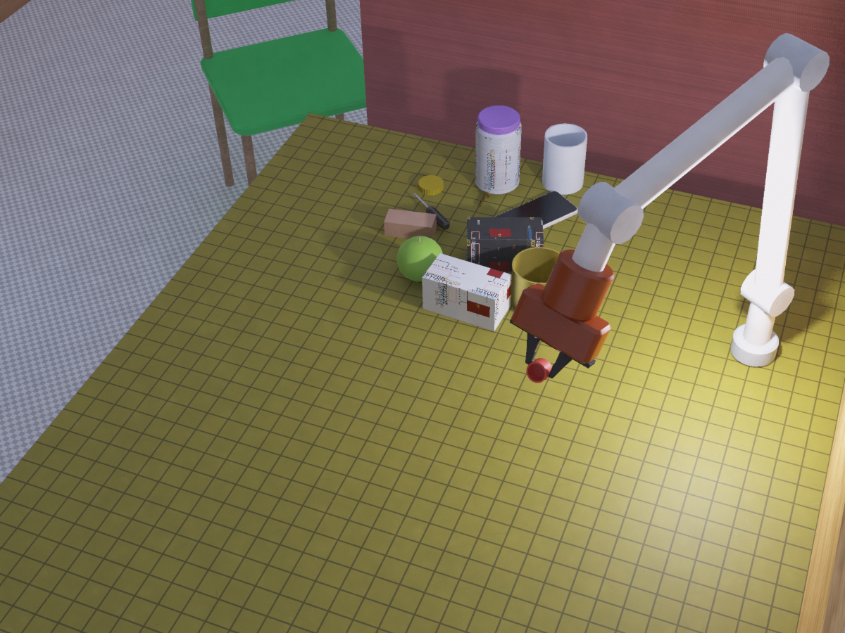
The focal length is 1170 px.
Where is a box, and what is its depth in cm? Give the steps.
Position in the image: (501, 240)
Edges: (467, 244), (543, 244)
Size in the image = 543 - 467 = 76 px
True size ≈ 12.7 cm
Distance = focal length · true size / size in the image = 1170 · 12.7 / 76 = 195.5 cm
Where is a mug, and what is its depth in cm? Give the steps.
Position in the image: (564, 158)
Edges: (562, 194), (566, 124)
Size in the image = √((566 - 562)² + (194 - 124)²) = 70 px
True size ≈ 12.9 cm
Distance = focal length · true size / size in the image = 1170 · 12.9 / 70 = 215.6 cm
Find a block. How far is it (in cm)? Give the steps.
Position in the image: (409, 224)
Edges: (384, 221), (436, 228)
Size in the image = √((436 - 384)² + (228 - 221)²) = 52 px
True size ≈ 9.4 cm
Distance = focal length · true size / size in the image = 1170 · 9.4 / 52 = 211.5 cm
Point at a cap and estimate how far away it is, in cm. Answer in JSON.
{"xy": [430, 185], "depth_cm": 216.4}
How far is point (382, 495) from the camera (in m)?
1.656
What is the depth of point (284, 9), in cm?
452.3
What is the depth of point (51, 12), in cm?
454.6
